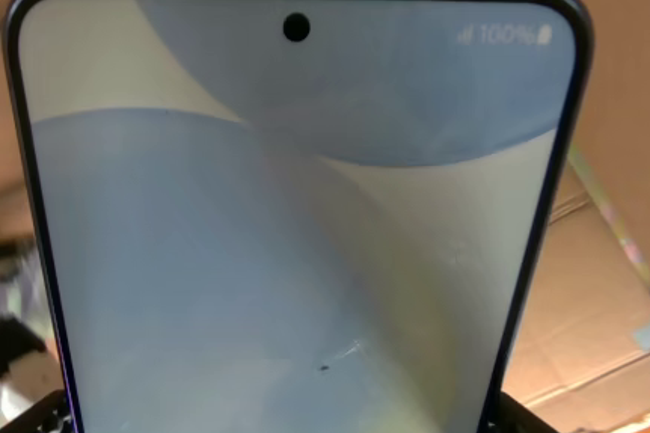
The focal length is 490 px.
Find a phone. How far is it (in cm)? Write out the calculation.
Position in the image: (294, 136)
Edges: (39, 246), (539, 246)
Span in the image = 539 - 39 = 500 px
Actual span ≈ 7.4 cm
Depth = focal length * actual span / span in the image = 490 * 7.4 / 500 = 7.3 cm
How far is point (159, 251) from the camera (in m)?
0.074
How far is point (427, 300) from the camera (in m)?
0.076
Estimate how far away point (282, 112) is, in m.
0.065
